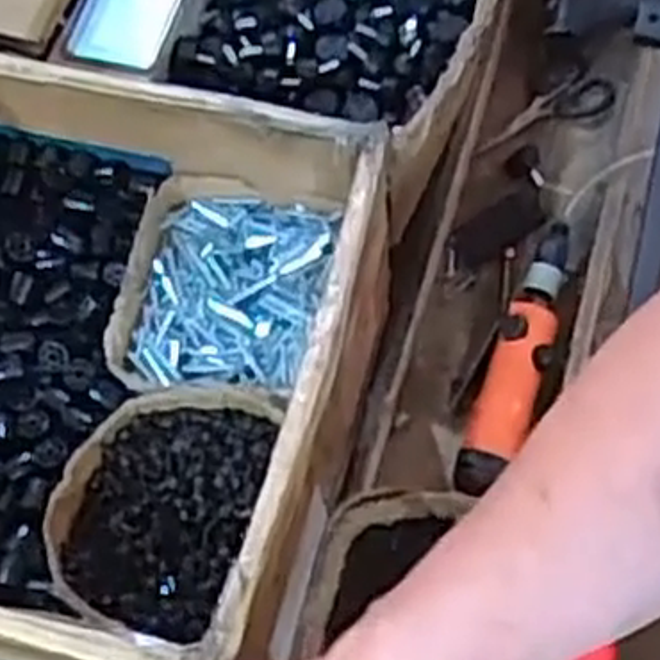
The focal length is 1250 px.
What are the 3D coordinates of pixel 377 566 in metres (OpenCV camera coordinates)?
(0.030, 0.150, 0.816)

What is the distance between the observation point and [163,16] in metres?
0.99

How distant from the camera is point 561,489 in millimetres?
497

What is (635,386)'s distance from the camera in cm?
48.1

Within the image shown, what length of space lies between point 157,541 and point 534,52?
506 mm

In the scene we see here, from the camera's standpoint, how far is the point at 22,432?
834 millimetres

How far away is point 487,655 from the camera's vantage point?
515 millimetres

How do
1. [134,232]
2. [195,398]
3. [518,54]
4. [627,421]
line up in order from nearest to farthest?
[627,421], [195,398], [134,232], [518,54]

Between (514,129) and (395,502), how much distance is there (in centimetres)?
34.8

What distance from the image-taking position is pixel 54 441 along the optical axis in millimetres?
823

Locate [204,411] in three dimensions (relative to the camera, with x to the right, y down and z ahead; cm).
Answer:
(-7.9, 5.1, 79.9)

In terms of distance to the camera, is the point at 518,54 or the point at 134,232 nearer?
the point at 134,232

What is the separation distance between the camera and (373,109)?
0.94 m

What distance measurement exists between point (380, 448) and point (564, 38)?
38.6 centimetres

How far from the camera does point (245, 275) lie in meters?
0.85

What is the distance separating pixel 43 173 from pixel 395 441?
30.9cm

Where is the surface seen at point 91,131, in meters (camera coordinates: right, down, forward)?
(-0.164, -0.136, 0.853)

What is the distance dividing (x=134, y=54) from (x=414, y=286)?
28.6 cm

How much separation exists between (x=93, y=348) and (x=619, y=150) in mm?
425

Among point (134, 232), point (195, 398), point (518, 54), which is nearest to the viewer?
point (195, 398)

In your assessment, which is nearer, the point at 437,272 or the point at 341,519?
the point at 341,519

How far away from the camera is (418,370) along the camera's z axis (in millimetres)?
932

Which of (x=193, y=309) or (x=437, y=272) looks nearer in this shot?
(x=193, y=309)
